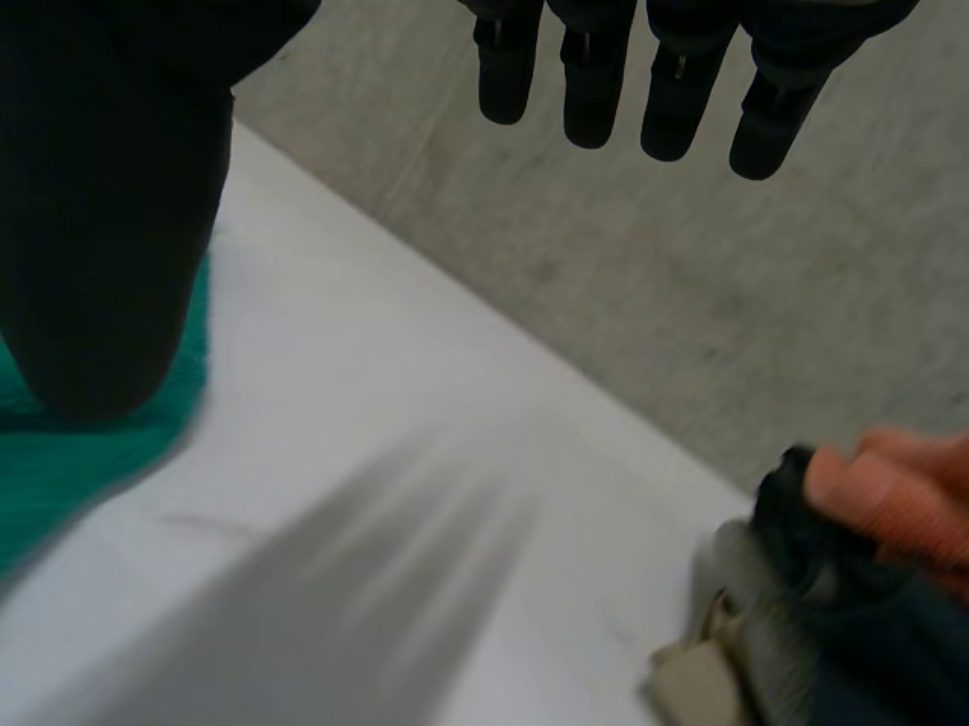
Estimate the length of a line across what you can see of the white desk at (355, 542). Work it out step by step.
True size: about 24.4 cm
Edges: (177, 453), (640, 684)
Apparent size = sqrt((640 - 177)^2 + (684 - 453)^2) = 517 px
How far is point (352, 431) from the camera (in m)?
0.335
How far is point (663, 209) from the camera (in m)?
0.632
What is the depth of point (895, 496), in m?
0.228
